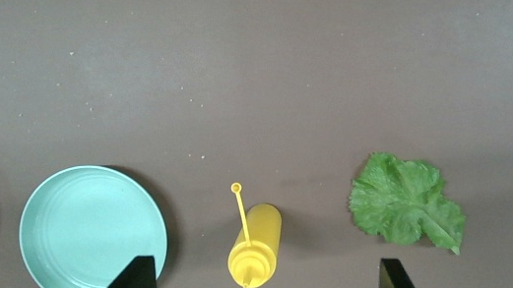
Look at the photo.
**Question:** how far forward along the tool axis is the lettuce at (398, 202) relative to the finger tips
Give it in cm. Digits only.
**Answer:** 32.1

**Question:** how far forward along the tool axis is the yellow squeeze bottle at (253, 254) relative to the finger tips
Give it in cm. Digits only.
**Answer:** 19.1

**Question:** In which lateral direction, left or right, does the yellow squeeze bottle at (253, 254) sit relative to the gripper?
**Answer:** left

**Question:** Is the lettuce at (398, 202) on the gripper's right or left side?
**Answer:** right

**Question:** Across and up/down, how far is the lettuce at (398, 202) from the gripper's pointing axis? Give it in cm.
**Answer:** right: 14.5, down: 7.5

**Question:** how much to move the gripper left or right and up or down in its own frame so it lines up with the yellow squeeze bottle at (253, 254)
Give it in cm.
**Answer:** left: 2.9, down: 8.3

